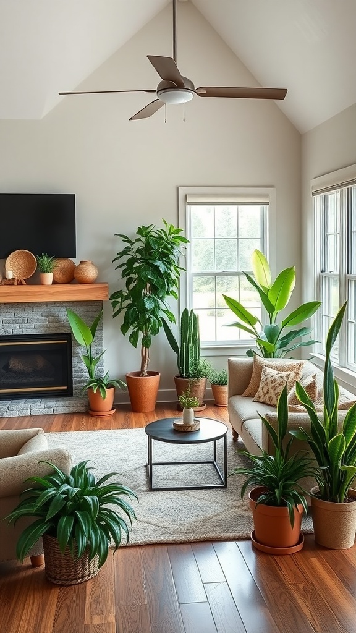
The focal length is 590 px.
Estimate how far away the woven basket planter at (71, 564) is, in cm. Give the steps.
Edge pixels: (43, 547), (99, 570)
Physical span ≈ 29.0 cm
Apparent span = √((99 - 43)² + (570 - 547)²) = 61 px
Distance from the camera = focal length · physical span / apparent span = 590 · 29.0 / 61 = 280.5 cm
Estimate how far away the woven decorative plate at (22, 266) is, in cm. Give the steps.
Edge pixels: (4, 265), (37, 265)
Physical span ≈ 32.2 cm
Apparent span = 37 - 4 = 33 px
Distance from the camera = focal length · physical span / apparent span = 590 · 32.2 / 33 = 575.7 cm
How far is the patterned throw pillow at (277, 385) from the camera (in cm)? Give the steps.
Edge pixels: (281, 371), (271, 406)
Physical span ≈ 26.9 cm
Apparent span = √((281 - 271)² + (406 - 371)²) = 36 px
Distance from the camera = focal length · physical span / apparent span = 590 · 26.9 / 36 = 440.9 cm
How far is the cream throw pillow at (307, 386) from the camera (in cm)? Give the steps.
Edge pixels: (315, 374), (289, 404)
Physical span ≈ 26.8 cm
Apparent span = √((315 - 289)² + (404 - 374)²) = 40 px
Distance from the camera = focal length · physical span / apparent span = 590 · 26.8 / 40 = 395.3 cm
